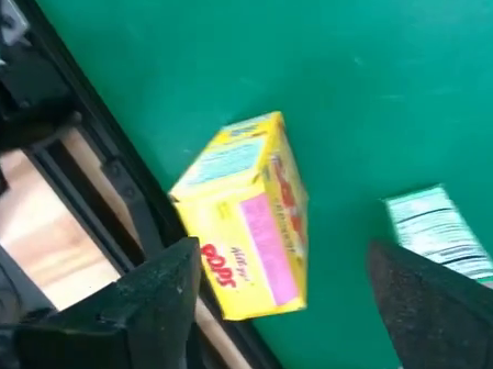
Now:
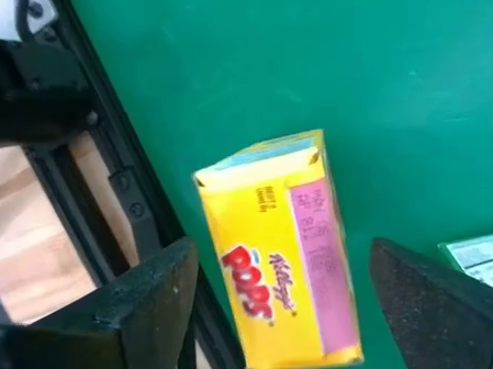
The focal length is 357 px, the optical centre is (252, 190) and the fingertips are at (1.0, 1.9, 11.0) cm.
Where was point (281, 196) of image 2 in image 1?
[234, 208]
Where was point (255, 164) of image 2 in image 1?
[214, 182]
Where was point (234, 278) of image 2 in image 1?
[208, 262]
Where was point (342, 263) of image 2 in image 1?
[285, 243]
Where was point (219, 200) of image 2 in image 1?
[191, 211]
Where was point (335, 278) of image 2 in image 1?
[279, 257]
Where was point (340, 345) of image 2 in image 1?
[288, 299]
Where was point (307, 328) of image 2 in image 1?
[262, 292]
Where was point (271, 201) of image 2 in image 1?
[228, 212]
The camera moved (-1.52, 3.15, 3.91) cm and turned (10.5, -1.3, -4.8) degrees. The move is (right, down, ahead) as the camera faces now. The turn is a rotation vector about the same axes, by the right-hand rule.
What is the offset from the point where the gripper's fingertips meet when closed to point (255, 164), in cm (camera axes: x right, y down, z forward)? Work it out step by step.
In image 1: (214, 182)
Lens distortion: small
Corrected for the turn = (214, 182) rotated by (-10.5, 1.3, 4.8) degrees = (220, 245)
Shift in y = 245 - 164 = 81 px
Pixels from centre = 245 - 190 = 55 px
Depth = (focal length × move down - pixels from centre × move ahead) / shift = (357 × 3.15 - 55 × 3.91) / 81 = (1124.55 - 215.05) / 81 = 909.5 / 81 = 11.2 cm
Right of the camera = (x - centre x) × depth / focal length = (255 - 252) × 11.2 / 357 = 0.1 cm
Down from the camera = (y - centre y) × depth / focal length = (164 - 190) × 11.2 / 357 = -0.8 cm
From the fingertips = (right, down, depth) - fingertips = (0.1, -0.8, 11.2) - (1.0, 1.9, 11.0) = (-0.9, -2.7, 0.2) cm
Would the fingertips close on that exact spot? no
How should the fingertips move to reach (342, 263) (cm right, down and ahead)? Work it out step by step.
In image 1: (285, 243)
Lens distortion: small
Corrected for the turn = (285, 243) rotated by (-10.5, 1.3, 4.8) degrees = (287, 316)
Shift in x = 287 - 342 = -55 px
Pixels from centre = 287 - 252 = 35 px
Depth = (focal length × move right - pixels from centre × move ahead) / shift = (357 × (-1.52) - 35 × 3.91) / (-55) = (-542.64 - 136.85) / (-55) = -679.49 / (-55) = 12.4 cm
Right of the camera = (x - centre x) × depth / focal length = (342 - 252) × 12.4 / 357 = 3.1 cm
Down from the camera = (y - centre y) × depth / focal length = (263 - 190) × 12.4 / 357 = 2.5 cm
From the fingertips = (right, down, depth) - fingertips = (3.1, 2.5, 12.4) - (1.0, 1.9, 11.0) = (2.1, 0.6, 1.4) cm
Would the fingertips close on that exact spot? maybe
